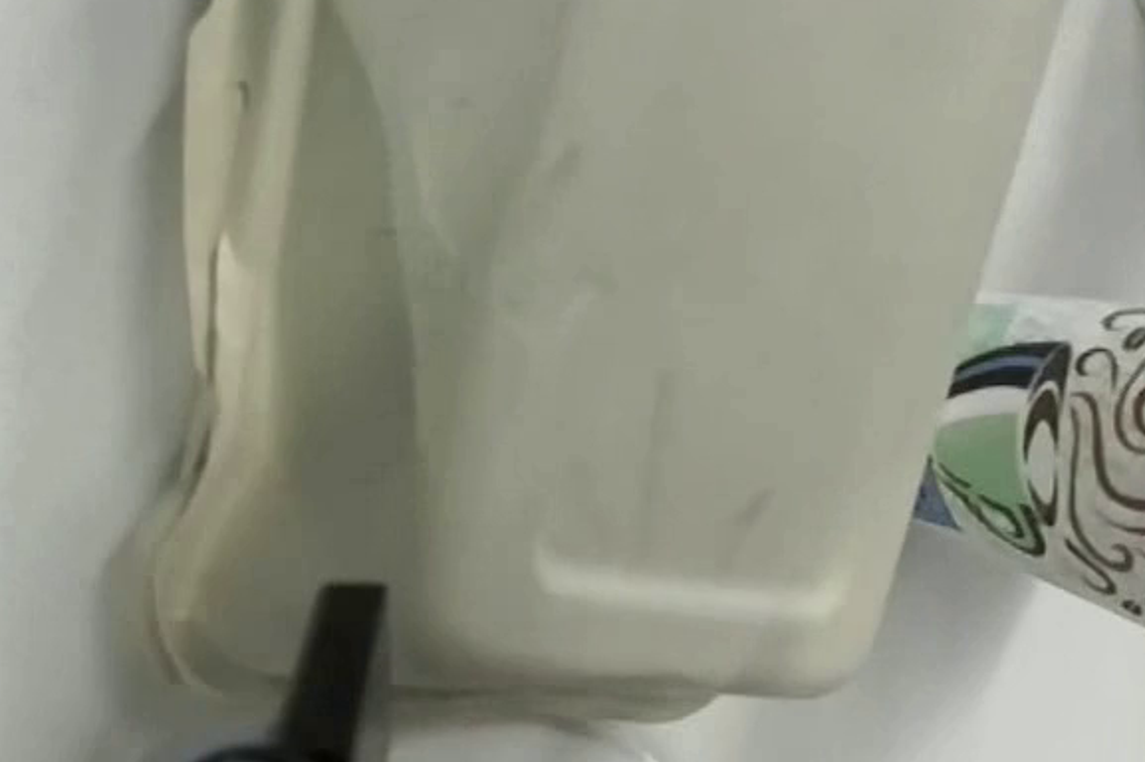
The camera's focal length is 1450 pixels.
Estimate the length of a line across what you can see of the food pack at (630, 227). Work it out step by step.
Real span: about 13.5 cm
Opposite edges: (184, 195), (987, 254)
Span in pixels = sqrt((987 - 184)^2 + (254 - 195)^2) = 805 px
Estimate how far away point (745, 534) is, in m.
0.232
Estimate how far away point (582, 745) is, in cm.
31.4
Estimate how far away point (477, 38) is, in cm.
18.6
